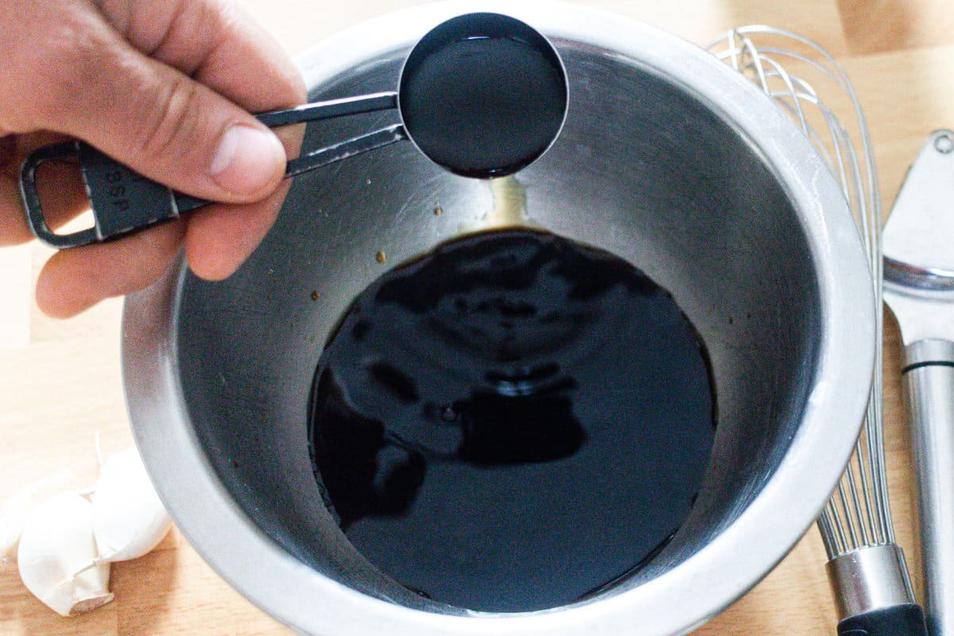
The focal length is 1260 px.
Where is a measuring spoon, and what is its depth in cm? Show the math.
Pixel: (436, 105)
Edges: (28, 215), (562, 75)
Size in pixels = √((562 − 28)² + (215 − 75)²) = 552 px
Physical size ≈ 14.3 cm
Distance = focal length × physical size ÷ size in pixels = 1260 × 14.3 ÷ 552 = 32.6 cm
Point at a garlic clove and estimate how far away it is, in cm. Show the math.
Pixel: (63, 556)
Edges: (49, 498), (76, 613)
Size in pixels = √((76 − 49)² + (613 − 498)²) = 118 px
Physical size ≈ 3.1 cm
Distance = focal length × physical size ÷ size in pixels = 1260 × 3.1 ÷ 118 = 33.1 cm
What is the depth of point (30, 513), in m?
0.343
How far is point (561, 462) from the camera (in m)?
0.342
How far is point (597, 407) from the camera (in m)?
0.350
